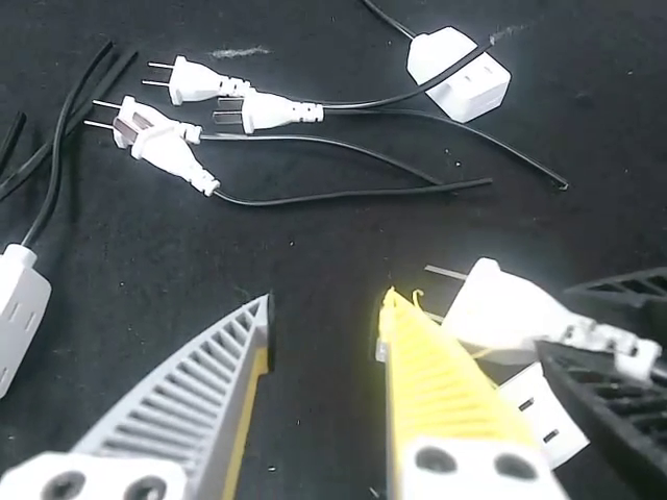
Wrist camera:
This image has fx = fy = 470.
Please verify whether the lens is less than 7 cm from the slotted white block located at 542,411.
No
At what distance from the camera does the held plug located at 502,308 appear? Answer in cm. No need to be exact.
Around 11 cm.
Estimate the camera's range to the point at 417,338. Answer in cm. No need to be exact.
Roughly 10 cm.
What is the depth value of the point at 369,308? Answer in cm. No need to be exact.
Estimated at 20 cm.
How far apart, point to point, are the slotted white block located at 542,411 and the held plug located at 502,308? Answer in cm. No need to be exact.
Around 8 cm, point to point.
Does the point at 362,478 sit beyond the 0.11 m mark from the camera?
Yes
